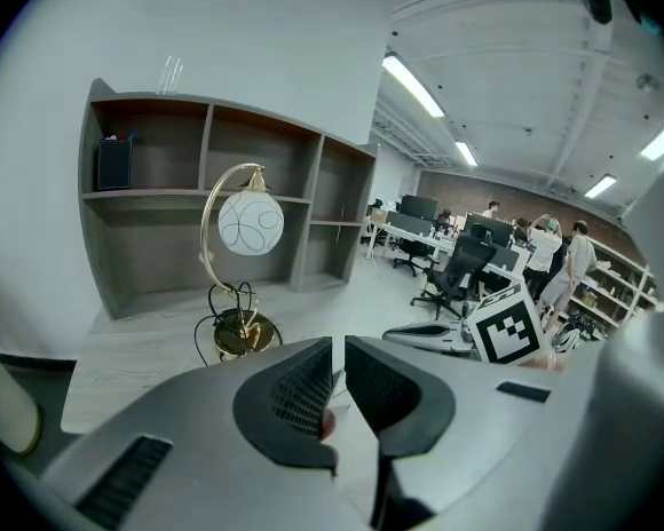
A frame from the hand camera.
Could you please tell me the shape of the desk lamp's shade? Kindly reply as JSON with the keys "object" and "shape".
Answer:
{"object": "lamp shade", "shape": "round"}
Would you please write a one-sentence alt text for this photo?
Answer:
A gripper's view of a desk with a curved gold lamp and grey shelving, with a busy office in the background.
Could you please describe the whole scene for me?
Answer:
A gripper with dark, textured fingers faces a light-coloured desk that holds a curved lamp and a grey shelving unit against a pale wall. To the right is an open office with desks, monitors, black chairs and several people, lit by long ceiling lights. A box with a black-and-white square marker is also in view.
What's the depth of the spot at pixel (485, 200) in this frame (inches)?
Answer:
The depth is 115.2 in.
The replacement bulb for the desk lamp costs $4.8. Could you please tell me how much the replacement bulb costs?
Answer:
It costs $4.8.
